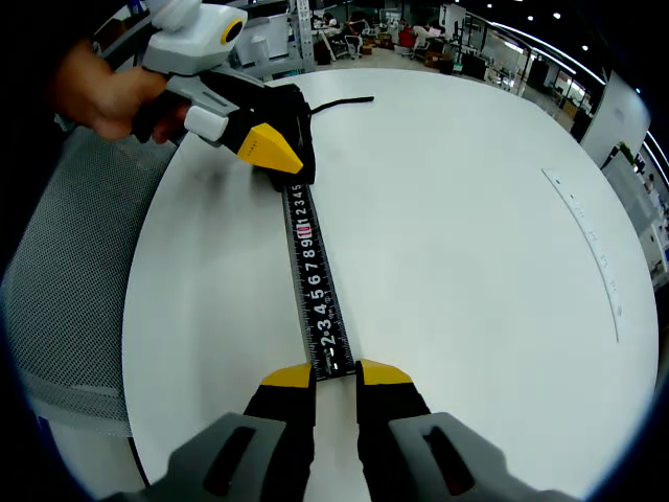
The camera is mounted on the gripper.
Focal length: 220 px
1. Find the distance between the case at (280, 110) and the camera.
About 0.140 meters.
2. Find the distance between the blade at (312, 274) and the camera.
About 0.137 meters.
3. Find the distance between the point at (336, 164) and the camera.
About 0.206 meters.
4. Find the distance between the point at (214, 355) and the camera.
About 0.128 meters.
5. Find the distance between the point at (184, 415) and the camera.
About 0.103 meters.
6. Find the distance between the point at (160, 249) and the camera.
About 0.173 meters.
